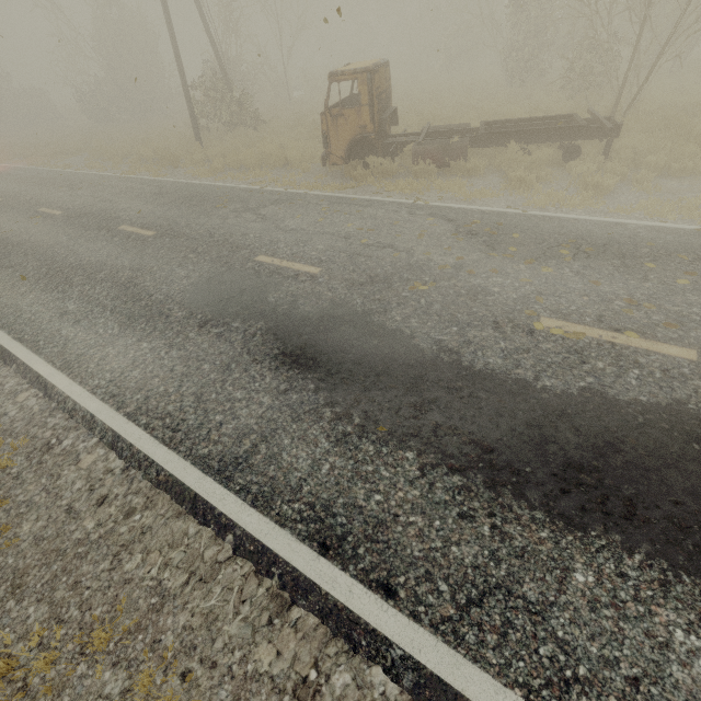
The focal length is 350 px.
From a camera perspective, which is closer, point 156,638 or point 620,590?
point 620,590

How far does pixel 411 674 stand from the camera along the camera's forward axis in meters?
2.29

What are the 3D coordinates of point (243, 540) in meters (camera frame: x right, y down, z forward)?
(-0.93, 1.65, 3.04)

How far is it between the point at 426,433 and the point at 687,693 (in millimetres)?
2190

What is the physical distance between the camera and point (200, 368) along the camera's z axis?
462 centimetres

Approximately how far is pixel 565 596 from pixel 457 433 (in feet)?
4.60

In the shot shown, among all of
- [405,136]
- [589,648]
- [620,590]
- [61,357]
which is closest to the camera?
[589,648]

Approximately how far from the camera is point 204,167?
14.2m

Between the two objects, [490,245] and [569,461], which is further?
[490,245]

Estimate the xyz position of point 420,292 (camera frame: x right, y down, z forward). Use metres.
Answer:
(1.02, -0.85, 5.15)

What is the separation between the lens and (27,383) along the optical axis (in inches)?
203

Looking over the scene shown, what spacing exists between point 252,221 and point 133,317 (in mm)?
3689

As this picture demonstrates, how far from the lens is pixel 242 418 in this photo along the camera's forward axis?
3916mm

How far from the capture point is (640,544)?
2541 millimetres

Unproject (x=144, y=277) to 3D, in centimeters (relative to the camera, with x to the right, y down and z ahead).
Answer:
(-397, -140, 673)

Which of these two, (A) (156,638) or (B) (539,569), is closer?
(B) (539,569)

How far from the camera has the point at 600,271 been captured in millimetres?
5031

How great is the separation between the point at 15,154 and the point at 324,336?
100 feet

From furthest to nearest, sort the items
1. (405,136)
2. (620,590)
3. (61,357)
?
(405,136) > (61,357) > (620,590)

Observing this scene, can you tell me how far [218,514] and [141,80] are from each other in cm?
3258

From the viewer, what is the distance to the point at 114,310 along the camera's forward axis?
19.7 feet

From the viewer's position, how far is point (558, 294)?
15.5 feet
